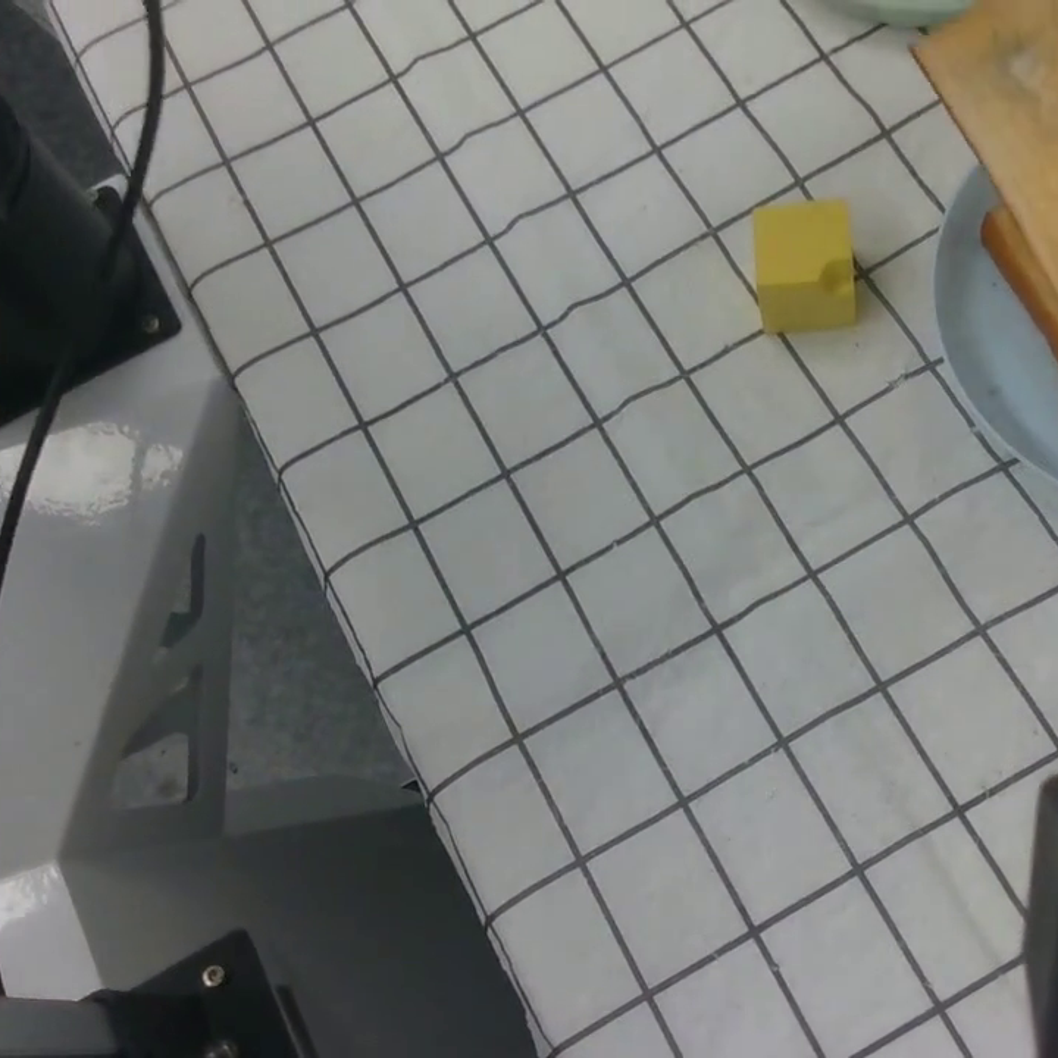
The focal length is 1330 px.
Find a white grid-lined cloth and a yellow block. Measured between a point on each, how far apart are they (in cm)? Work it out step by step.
White grid-lined cloth: at (750, 629), depth ≈ 47.3 cm
Yellow block: at (803, 232), depth ≈ 48.7 cm
Offset across the image ≈ 14.6 cm
Depth offset = 48.7 − 47.3 = 1.4 cm
Total distance = √(offset across the image² + depth offset²) = √(14.6² + 1.4²) = 14.7 cm
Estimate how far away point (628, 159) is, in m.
0.55
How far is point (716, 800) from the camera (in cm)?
45.4
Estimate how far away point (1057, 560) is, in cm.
46.6
